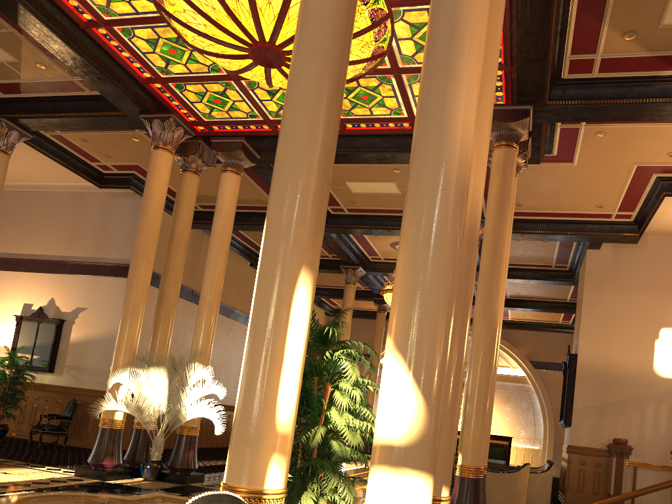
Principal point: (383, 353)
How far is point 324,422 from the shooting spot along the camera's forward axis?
386cm

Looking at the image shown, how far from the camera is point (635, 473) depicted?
12.3 meters

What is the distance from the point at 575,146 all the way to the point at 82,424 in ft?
38.7

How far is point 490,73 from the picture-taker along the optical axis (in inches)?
158

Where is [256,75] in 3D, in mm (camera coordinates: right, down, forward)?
(-1707, -3698, 7576)

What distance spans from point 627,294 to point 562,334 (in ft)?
37.0

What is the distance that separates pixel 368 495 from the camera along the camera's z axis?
2947 mm

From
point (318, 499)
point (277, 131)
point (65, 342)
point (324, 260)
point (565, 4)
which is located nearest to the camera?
point (318, 499)

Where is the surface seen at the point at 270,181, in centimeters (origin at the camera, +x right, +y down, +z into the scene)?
(-230, -349, 1156)

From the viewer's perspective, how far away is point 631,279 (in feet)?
42.7

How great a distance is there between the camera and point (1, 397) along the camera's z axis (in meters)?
12.6

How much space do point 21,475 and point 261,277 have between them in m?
7.03

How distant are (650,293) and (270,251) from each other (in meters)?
11.8

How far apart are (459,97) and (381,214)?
10534mm

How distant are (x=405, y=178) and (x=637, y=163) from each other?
4249 millimetres

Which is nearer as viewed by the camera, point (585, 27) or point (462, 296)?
point (462, 296)

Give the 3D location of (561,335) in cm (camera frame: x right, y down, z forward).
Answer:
(760, -76, 2407)

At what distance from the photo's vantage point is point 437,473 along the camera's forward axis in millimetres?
3656

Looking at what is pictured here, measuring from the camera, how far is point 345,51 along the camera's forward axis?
345 cm

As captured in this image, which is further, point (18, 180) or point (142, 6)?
point (18, 180)

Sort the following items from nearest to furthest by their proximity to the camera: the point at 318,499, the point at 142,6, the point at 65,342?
1. the point at 318,499
2. the point at 142,6
3. the point at 65,342

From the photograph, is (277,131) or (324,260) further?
(324,260)

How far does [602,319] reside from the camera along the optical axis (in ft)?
42.8
